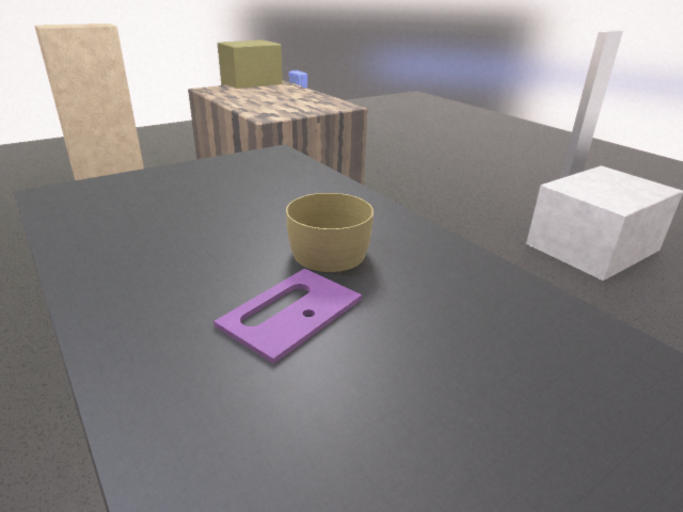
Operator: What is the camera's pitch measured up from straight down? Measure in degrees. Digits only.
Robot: 60
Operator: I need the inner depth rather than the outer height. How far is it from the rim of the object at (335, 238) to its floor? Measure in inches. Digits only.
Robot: 3
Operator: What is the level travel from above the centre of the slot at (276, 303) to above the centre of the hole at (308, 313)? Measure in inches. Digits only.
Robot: 2
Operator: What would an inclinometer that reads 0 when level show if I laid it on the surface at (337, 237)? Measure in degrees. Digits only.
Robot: 89
